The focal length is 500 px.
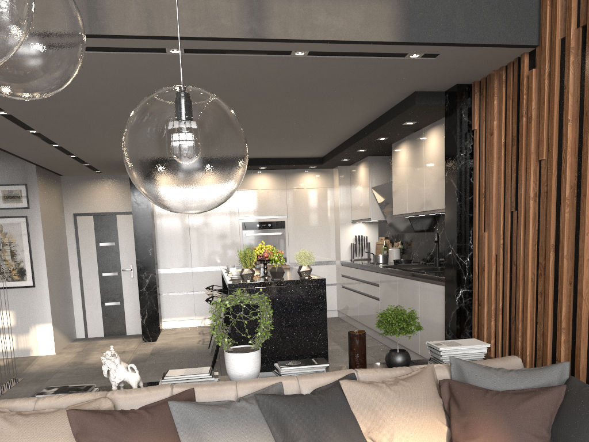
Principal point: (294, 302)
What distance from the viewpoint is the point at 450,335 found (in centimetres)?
418

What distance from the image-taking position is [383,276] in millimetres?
5778

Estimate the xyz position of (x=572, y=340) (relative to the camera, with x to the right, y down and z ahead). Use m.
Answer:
(1.64, 0.22, 2.97)

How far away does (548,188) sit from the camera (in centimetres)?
305

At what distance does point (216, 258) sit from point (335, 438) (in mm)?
5599

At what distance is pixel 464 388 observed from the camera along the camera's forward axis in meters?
2.53

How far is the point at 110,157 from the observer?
21.3 ft

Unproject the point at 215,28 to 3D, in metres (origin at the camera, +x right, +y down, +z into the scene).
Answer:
(-0.43, -1.50, 2.75)

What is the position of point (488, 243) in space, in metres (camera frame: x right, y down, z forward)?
(1.45, -0.44, 3.77)

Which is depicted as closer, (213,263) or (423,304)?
(423,304)

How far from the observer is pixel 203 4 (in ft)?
8.95

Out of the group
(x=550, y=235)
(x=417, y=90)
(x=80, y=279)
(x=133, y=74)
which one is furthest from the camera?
(x=80, y=279)

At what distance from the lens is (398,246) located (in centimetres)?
670

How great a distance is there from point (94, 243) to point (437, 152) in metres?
5.86

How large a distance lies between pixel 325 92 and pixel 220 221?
3876mm

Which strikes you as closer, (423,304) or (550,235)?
(550,235)

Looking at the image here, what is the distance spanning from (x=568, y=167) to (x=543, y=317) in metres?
0.93

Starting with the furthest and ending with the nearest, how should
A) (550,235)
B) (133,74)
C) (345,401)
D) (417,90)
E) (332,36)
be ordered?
(417,90) → (133,74) → (550,235) → (332,36) → (345,401)

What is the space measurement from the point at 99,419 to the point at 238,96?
2.75 metres

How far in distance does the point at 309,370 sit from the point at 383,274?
303cm

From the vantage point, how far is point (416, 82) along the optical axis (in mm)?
3737

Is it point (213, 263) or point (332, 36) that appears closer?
point (332, 36)

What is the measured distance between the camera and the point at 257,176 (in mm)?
7527
